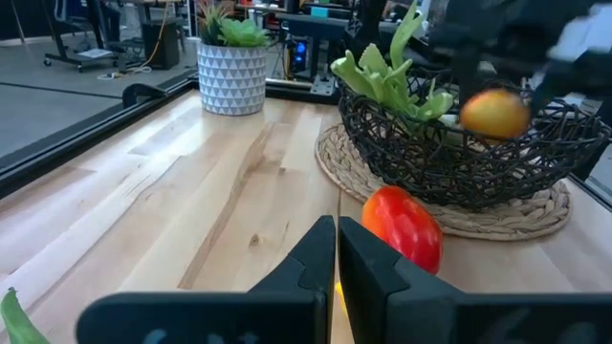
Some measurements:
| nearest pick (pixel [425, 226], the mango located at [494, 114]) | pixel [425, 226] |
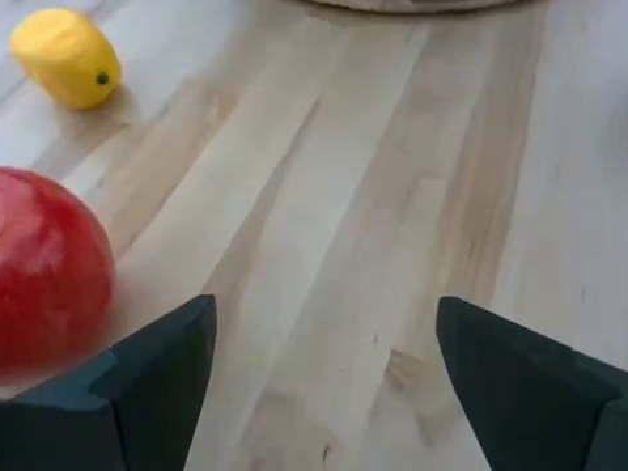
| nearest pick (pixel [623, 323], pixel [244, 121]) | pixel [623, 323] |
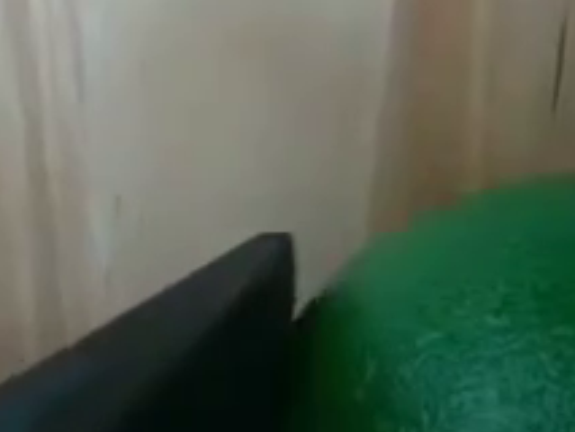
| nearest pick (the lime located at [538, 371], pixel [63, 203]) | lime located at [538, 371] |
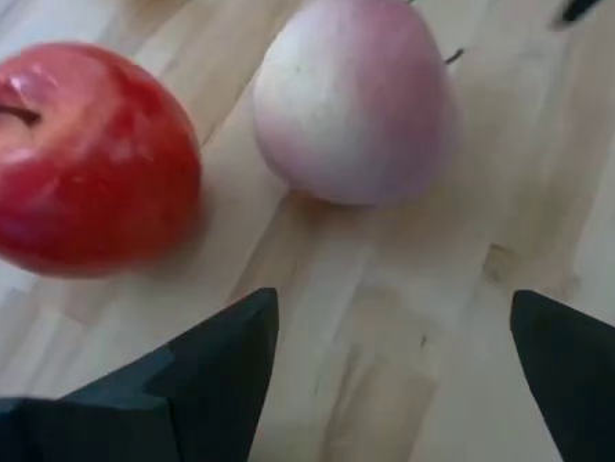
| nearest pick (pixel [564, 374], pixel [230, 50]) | pixel [564, 374] |
